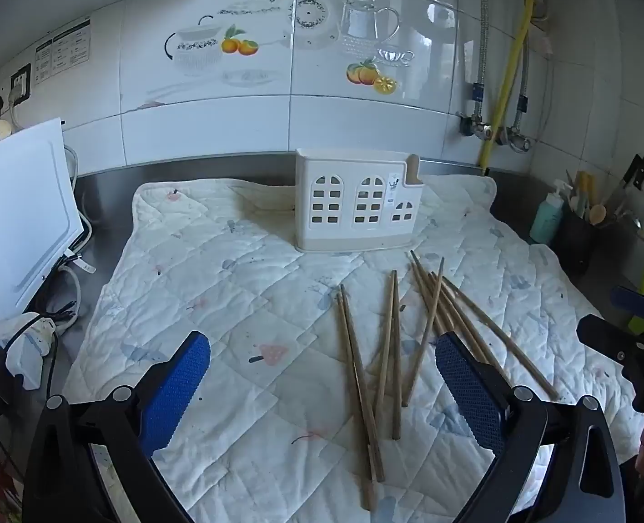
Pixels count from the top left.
In terms of distance to the camera, which is greater: the surface at 207,412 or the surface at 333,191? -> the surface at 333,191
What's the distance from my viewpoint to the surface at 305,118? I need it in cm. -> about 46 centimetres
how much further is the surface at 470,290 than the surface at 238,320 from the cam
I need it in cm. -> about 6 centimetres
So is the surface at 484,285 further from the camera than 30 centimetres, would you say? (yes/no) -> yes
What's the distance to the surface at 290,142 from the camera position? I need it in cm. -> about 49 centimetres
